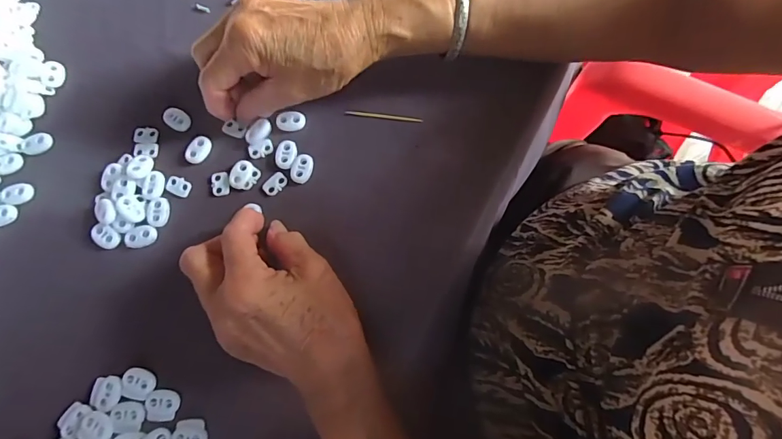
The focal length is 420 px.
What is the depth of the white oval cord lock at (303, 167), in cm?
32.1
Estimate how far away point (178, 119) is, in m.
0.331
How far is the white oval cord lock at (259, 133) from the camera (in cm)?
32.8
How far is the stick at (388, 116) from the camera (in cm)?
33.1
